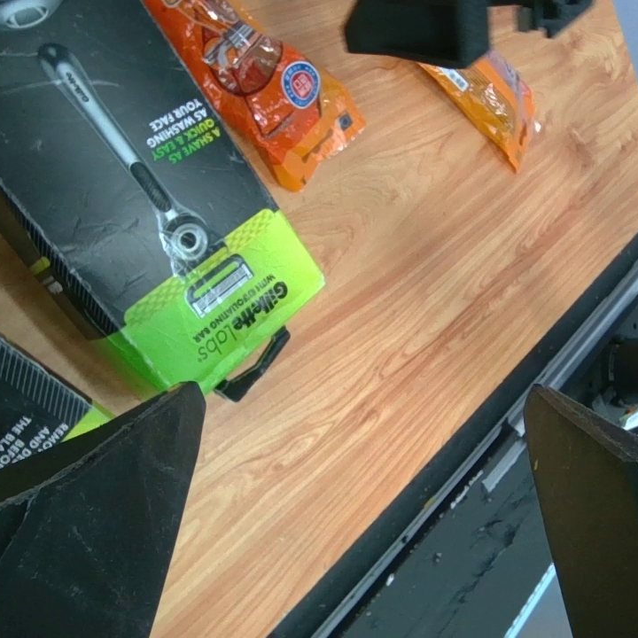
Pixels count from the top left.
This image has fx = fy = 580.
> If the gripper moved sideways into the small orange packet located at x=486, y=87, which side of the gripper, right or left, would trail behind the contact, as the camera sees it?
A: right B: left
B
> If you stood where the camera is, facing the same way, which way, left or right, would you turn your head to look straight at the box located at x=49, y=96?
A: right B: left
B
